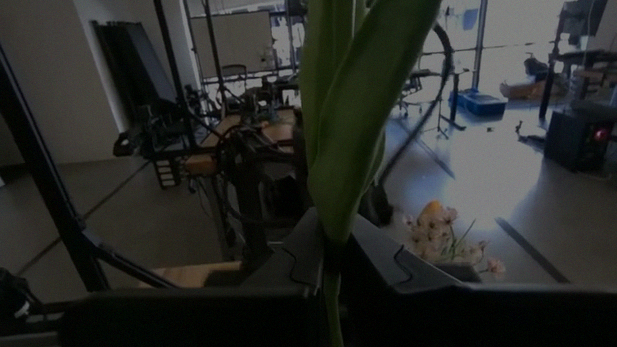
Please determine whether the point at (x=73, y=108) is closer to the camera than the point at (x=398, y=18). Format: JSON {"result": false}
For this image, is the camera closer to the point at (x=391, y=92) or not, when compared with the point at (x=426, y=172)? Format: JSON {"result": true}
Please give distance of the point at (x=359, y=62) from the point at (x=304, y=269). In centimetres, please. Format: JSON {"result_cm": 4.9}
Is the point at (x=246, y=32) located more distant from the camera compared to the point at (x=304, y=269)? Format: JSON {"result": true}
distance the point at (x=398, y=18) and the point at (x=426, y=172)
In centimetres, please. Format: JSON {"result_cm": 343.5}
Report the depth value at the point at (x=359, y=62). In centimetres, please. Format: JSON {"result_cm": 7.4}
